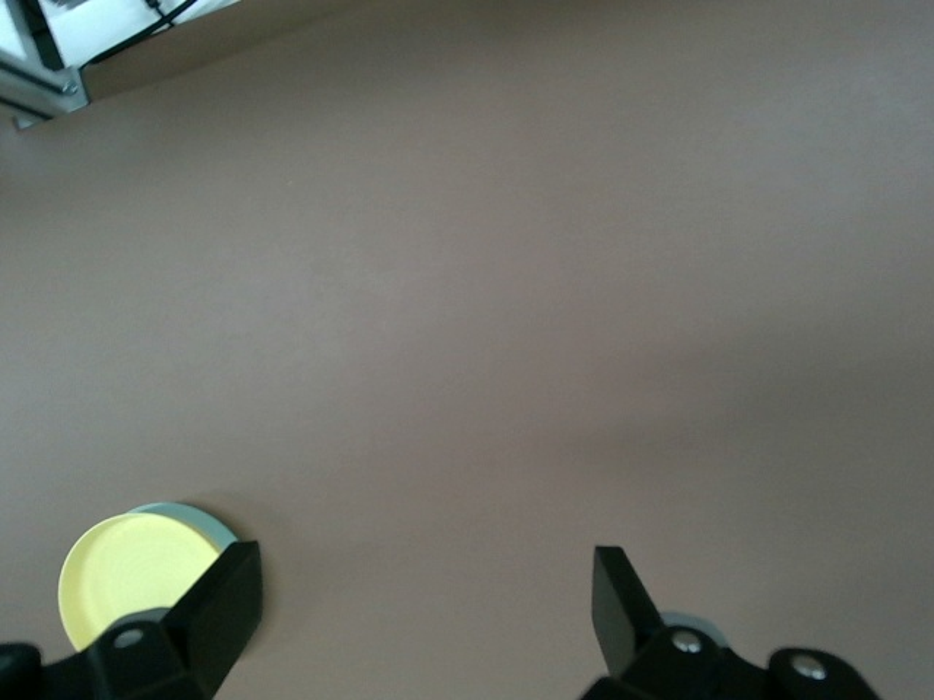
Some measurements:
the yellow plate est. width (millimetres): 103
